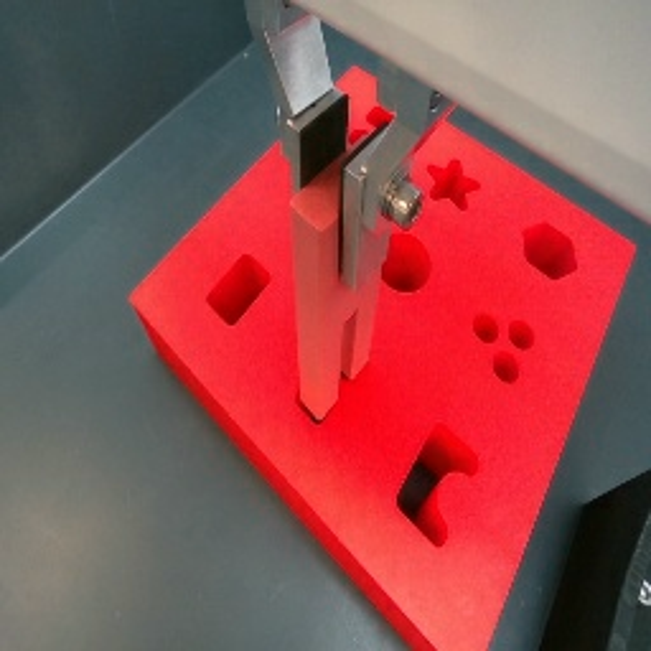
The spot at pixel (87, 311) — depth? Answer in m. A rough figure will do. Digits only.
0.29
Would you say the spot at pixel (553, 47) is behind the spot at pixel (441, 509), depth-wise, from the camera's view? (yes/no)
no
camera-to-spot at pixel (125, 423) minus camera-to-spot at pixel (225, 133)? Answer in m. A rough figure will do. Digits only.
-0.11
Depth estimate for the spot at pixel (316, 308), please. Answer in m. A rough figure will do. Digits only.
0.15
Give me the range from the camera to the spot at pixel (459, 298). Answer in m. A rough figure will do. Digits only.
0.23
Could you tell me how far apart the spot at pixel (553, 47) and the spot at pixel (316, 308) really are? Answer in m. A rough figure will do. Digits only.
0.10
